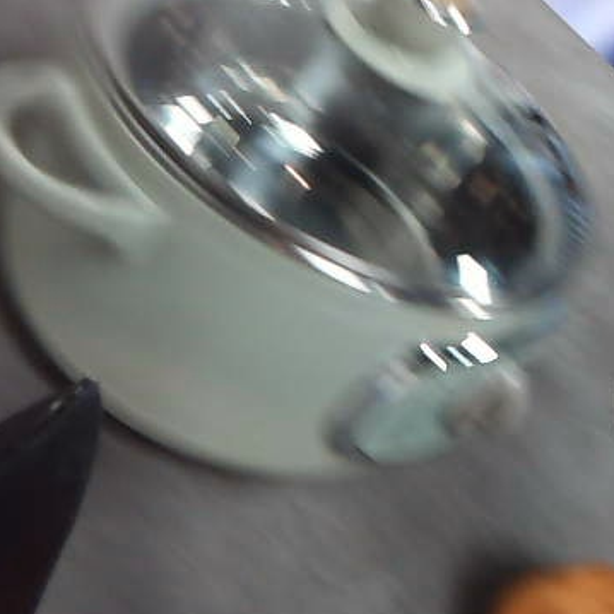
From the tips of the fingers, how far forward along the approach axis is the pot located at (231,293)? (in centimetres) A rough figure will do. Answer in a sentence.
Moving straight along its axis, the tool tip reaches the level of the pot located at (231,293) after 12 cm.
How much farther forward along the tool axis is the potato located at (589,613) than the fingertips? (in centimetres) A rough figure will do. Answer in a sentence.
In the gripper's forward direction, the gap from the tips to the potato located at (589,613) measures 13 cm.
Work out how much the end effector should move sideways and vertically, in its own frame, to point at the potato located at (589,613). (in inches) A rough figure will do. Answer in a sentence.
To center the potato located at (589,613) on the tool axis, the gripper moves 4 in right and 7 in down.
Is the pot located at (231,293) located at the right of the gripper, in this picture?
No.
